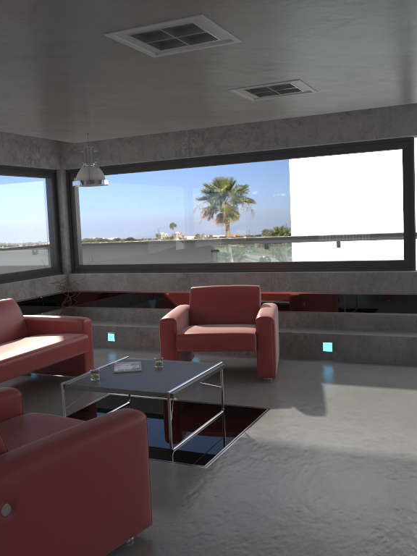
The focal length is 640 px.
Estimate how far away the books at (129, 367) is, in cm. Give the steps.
Edge pixels: (113, 367), (141, 366)
Real span ≈ 23.8 cm
Apparent span = √((141 - 113)² + (367 - 366)²) = 28 px
Distance = focal length × real span / apparent span = 640 × 23.8 / 28 = 544.0 cm
